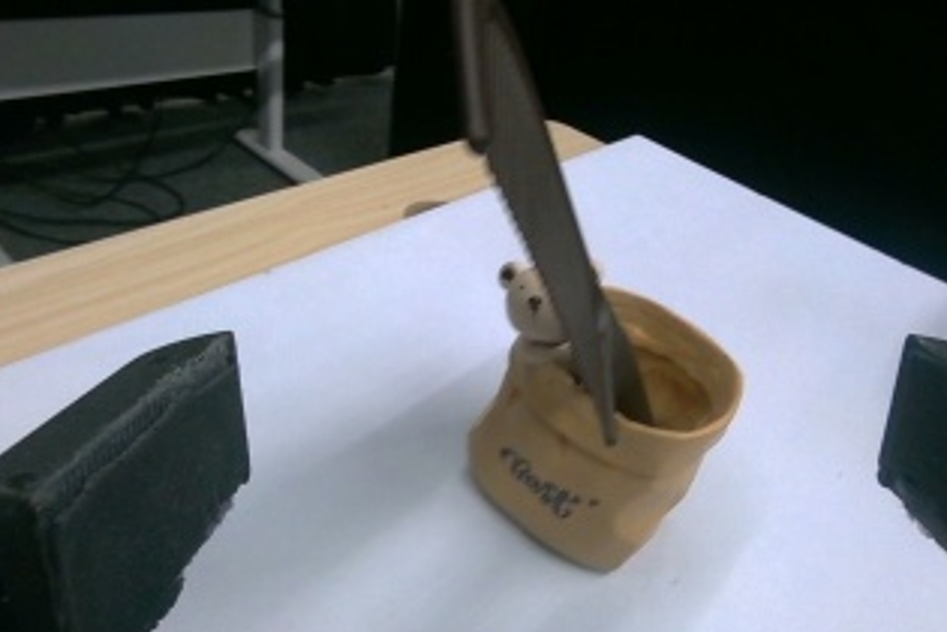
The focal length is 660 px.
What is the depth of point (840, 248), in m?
0.500
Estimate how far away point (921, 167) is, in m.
1.057
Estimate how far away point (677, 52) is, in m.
1.319
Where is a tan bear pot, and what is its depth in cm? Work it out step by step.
Pixel: (587, 492)
Edges: (509, 362), (690, 482)
Size in pixels = sqrt((690 - 509)**2 + (482 - 362)**2) = 217 px
True size ~ 7.2 cm
Depth = focal length * true size / size in pixels = 660 * 7.2 / 217 = 21.9 cm
